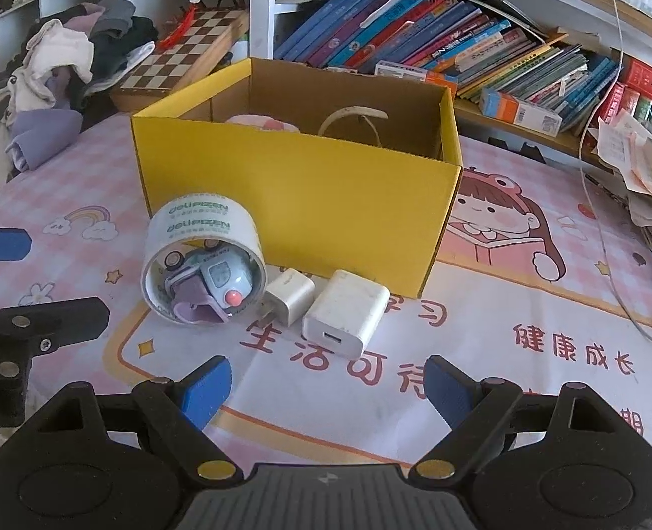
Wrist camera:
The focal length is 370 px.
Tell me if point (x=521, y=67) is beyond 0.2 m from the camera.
yes
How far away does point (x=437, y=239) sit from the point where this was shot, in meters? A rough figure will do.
~0.24 m
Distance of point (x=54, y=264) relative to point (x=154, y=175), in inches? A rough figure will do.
~5 in
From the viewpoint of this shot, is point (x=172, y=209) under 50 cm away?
yes
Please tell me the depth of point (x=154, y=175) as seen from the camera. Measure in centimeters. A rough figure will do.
~27 cm
